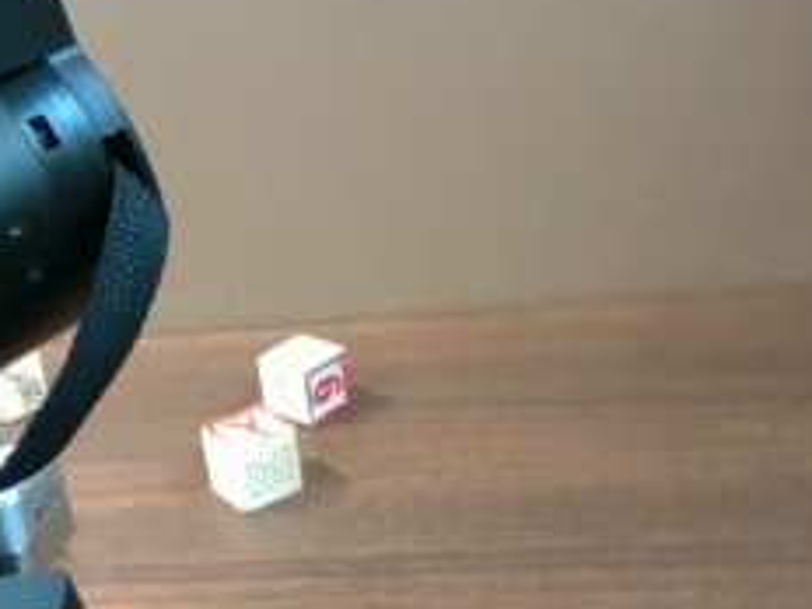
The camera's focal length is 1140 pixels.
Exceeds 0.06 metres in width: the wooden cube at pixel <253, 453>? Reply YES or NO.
NO
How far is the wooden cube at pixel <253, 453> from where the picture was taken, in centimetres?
46.4
